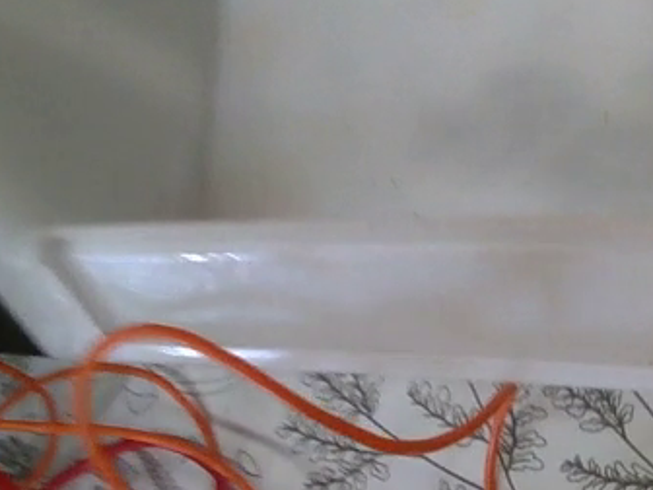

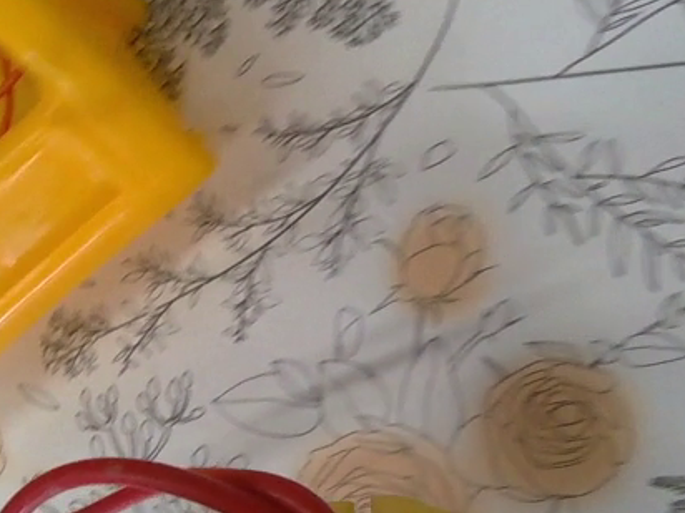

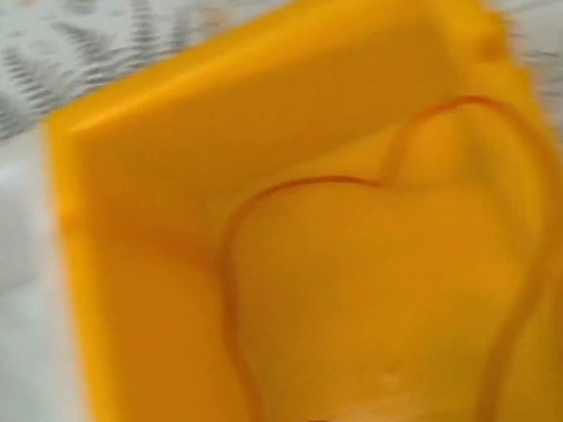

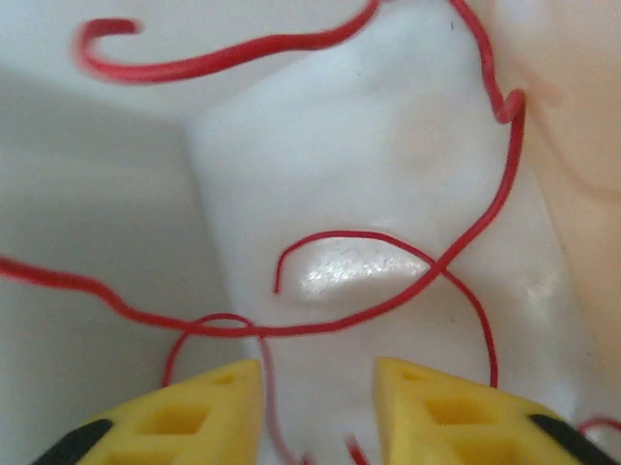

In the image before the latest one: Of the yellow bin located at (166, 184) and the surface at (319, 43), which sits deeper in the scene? The yellow bin located at (166, 184)
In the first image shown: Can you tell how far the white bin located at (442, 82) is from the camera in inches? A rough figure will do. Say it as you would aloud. Six inches
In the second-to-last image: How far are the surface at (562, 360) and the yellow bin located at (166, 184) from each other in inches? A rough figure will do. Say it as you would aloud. Five inches
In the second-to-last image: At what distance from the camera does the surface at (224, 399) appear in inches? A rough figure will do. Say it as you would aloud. Eight inches
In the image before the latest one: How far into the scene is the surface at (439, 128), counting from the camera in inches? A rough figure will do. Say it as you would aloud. Nine inches
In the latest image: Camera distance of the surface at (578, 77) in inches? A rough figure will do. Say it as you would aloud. Four inches
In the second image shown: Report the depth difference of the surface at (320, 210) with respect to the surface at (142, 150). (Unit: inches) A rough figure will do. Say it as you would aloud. One inch
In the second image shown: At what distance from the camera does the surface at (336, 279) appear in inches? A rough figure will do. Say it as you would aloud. Five inches
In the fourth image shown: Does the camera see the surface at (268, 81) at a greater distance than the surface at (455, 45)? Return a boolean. True
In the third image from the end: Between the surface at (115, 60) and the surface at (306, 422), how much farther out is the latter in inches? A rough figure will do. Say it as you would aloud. One inch
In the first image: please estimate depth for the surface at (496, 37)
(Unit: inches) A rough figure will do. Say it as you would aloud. Six inches
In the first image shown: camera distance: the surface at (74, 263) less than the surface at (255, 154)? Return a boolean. True
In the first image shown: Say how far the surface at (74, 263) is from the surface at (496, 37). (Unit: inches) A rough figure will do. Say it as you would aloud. Three inches
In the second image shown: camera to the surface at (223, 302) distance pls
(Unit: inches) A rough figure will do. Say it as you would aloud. Six inches
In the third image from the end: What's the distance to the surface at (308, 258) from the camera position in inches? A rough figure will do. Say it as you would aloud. Five inches
